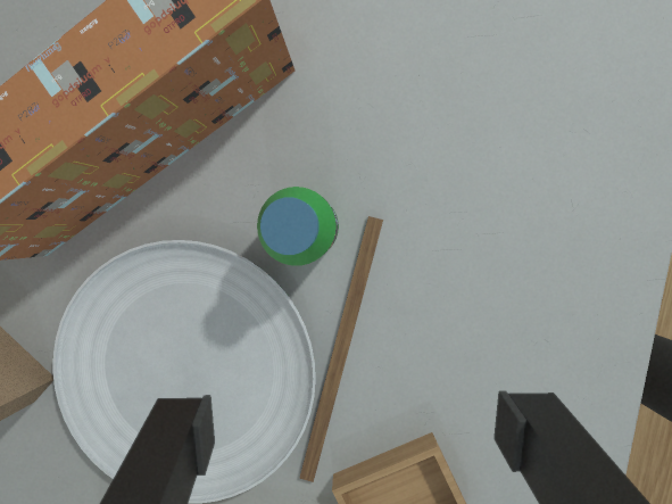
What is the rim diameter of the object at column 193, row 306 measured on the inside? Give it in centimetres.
19.5

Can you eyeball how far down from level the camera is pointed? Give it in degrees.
87

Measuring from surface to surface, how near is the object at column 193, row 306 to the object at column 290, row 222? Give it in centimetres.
2.0

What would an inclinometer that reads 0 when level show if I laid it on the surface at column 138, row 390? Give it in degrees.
0

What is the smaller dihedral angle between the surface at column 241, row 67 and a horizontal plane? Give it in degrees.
90

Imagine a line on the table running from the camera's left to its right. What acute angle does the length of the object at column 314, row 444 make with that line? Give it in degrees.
76

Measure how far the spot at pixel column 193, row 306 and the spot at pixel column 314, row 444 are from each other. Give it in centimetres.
13.8

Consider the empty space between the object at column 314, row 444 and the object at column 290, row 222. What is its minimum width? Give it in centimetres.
1.8

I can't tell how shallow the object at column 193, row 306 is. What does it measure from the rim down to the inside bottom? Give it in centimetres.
1.5

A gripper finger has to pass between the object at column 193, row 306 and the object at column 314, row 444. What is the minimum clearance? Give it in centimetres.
0.9

